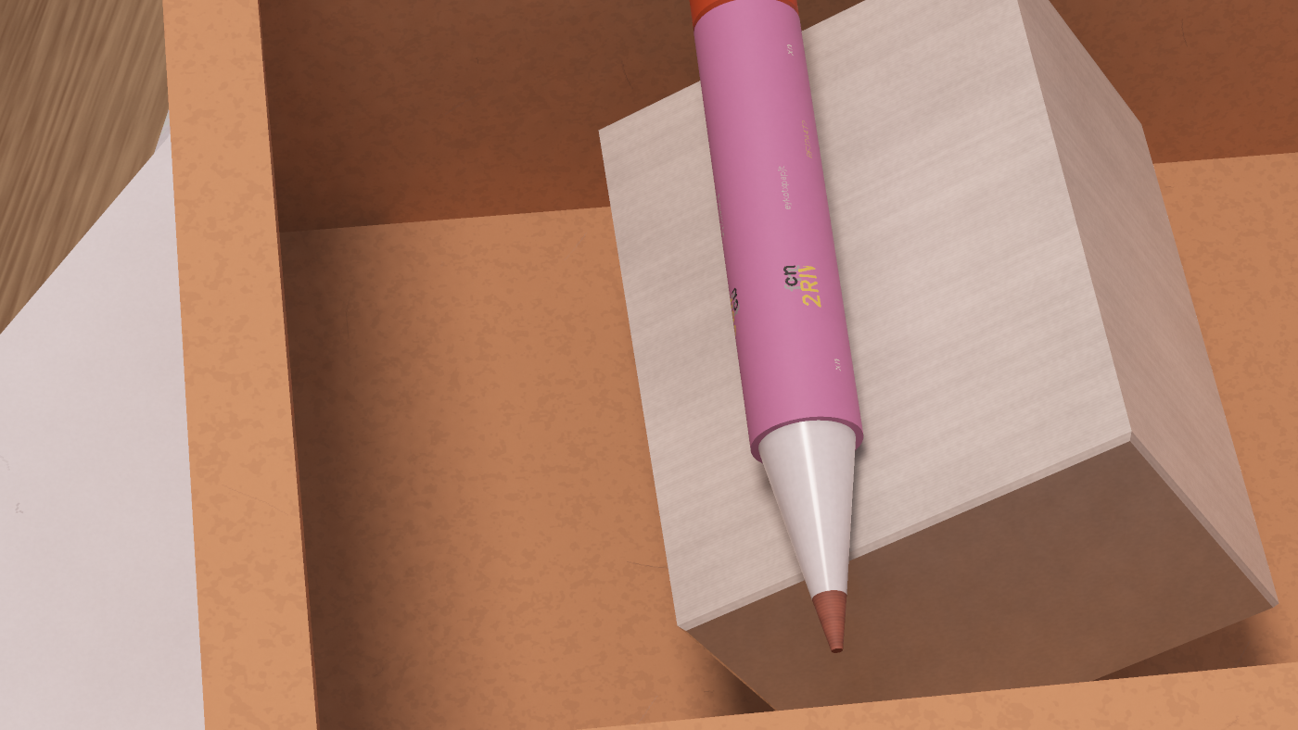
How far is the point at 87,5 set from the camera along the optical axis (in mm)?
1645

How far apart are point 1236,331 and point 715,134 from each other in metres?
0.122

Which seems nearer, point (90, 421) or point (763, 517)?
point (763, 517)

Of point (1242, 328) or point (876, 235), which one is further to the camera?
point (1242, 328)

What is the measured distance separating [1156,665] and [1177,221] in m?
0.091

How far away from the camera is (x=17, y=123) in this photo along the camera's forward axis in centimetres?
159.8

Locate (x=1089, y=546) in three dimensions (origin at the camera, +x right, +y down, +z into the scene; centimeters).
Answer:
(6.1, 2.5, 47.9)

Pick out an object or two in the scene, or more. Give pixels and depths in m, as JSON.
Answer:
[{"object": "marker", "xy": [783, 281], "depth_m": 0.480}]

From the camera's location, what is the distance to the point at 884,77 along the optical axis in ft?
1.688

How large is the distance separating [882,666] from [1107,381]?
0.192 ft

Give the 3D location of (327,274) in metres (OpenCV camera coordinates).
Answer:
(-0.054, -0.015, 0.579)

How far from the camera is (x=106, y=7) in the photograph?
1.644 m

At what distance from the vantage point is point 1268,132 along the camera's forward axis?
59.7 cm

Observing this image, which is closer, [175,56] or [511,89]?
[175,56]

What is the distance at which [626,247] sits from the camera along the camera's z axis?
20.64 inches

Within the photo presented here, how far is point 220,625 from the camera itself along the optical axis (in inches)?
15.58

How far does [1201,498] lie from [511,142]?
0.481ft

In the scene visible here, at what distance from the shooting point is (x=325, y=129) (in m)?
0.565
